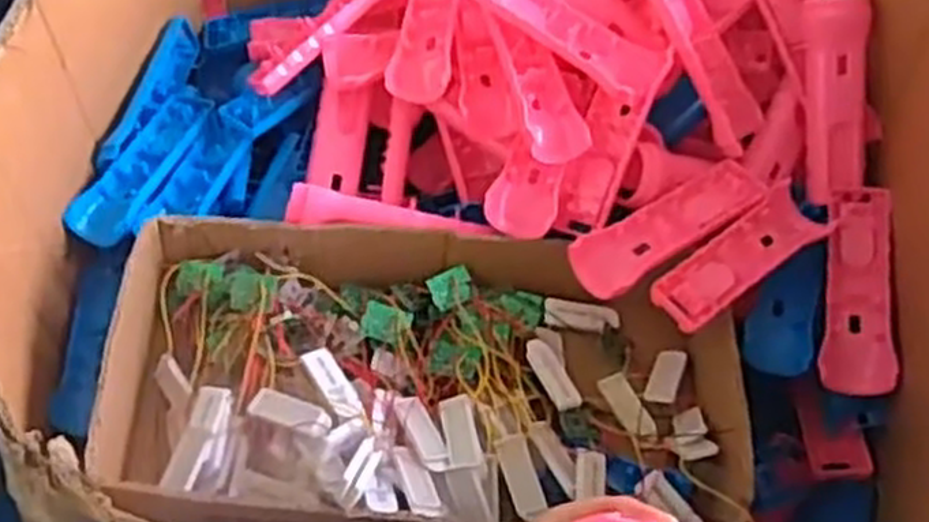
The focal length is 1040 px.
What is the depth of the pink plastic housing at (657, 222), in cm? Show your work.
Opposite edges: (578, 281), (762, 181)
Actual size ~ 15.3 cm
Apparent size = sqrt((762 - 578)**2 + (281 - 181)**2) = 209 px
Depth = focal length * actual size / apparent size = 1040 * 15.3 / 209 = 76.1 cm
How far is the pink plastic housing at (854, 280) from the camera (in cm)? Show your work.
Opposite edges: (859, 188), (858, 397)
Actual size ~ 15.2 cm
Apparent size = sqrt((859 - 858)**2 + (397 - 188)**2) = 209 px
Depth = focal length * actual size / apparent size = 1040 * 15.2 / 209 = 75.6 cm
